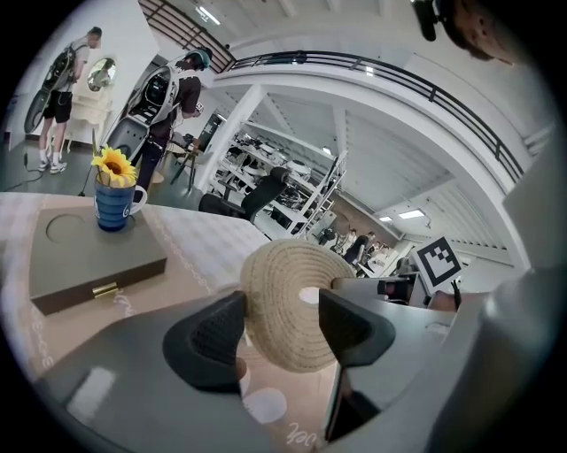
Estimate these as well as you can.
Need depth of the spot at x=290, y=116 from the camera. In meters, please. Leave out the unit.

2.92

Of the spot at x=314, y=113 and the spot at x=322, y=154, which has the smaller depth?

spot at x=322, y=154

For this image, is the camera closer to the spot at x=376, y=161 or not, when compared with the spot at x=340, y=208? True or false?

true

